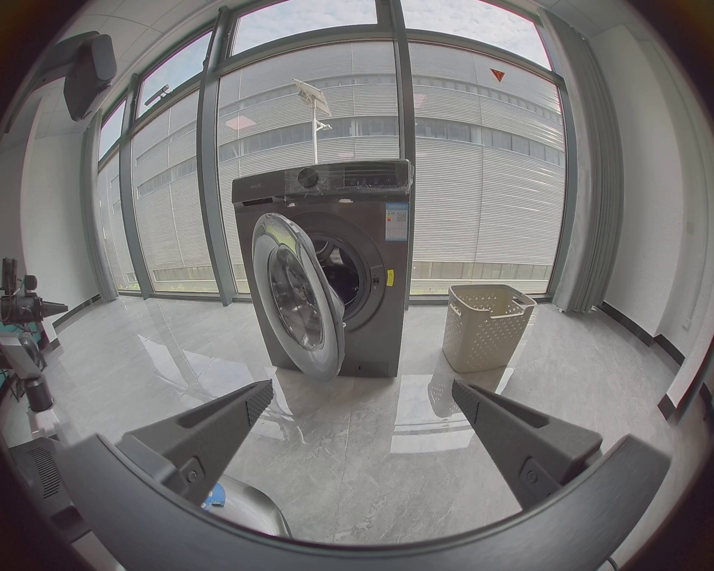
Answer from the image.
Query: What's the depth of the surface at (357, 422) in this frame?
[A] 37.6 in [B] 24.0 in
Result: [B] 24.0 in
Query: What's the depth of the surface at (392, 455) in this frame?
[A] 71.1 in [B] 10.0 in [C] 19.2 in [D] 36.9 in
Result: [C] 19.2 in
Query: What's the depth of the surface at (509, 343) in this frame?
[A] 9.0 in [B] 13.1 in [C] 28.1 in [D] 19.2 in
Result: [C] 28.1 in
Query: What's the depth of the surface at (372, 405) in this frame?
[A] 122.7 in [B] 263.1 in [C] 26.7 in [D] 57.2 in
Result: [C] 26.7 in
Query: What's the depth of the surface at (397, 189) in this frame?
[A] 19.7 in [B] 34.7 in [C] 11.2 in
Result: [A] 19.7 in
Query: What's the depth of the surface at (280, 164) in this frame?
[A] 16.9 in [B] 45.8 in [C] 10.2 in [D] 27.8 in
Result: [B] 45.8 in
